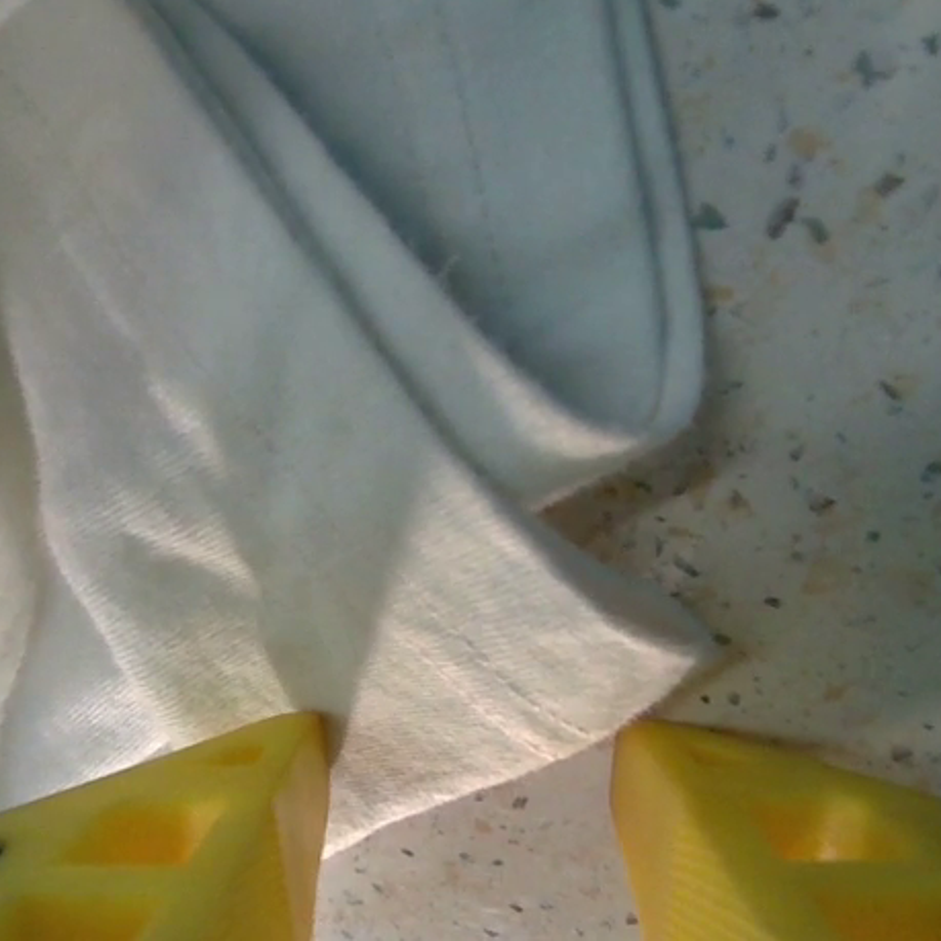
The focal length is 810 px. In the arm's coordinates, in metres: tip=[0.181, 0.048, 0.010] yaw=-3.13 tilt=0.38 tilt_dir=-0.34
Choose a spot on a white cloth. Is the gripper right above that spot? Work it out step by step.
White cloth: at (201, 372)
Spot straight below the gripper: (474, 755)
Offset right in the picture ≈ -0.028 m
Offset up in the picture ≈ 0.043 m
Picture right, in the arm's axes = (cos(yaw), sin(yaw)) = (cos(-3.13), sin(-3.13)) = (-1.000, -0.012)
Picture up, in the arm's axes = (-sin(yaw), cos(yaw)) = (0.012, -1.000)
Move = offset right * picture right + offset up * picture up = -0.028 * (-1.000, -0.012) + 0.043 * (0.012, -1.000) = (0.029, -0.043) m
Target = tip + move = (0.181, 0.048) + (0.029, -0.043) = (0.210, 0.005) m
Distance to move = sqrt(0.029^2 + (-0.043)^2) = 0.052 m
Lined up (within 0.02 m)? 0.052 >= 0.02, so no
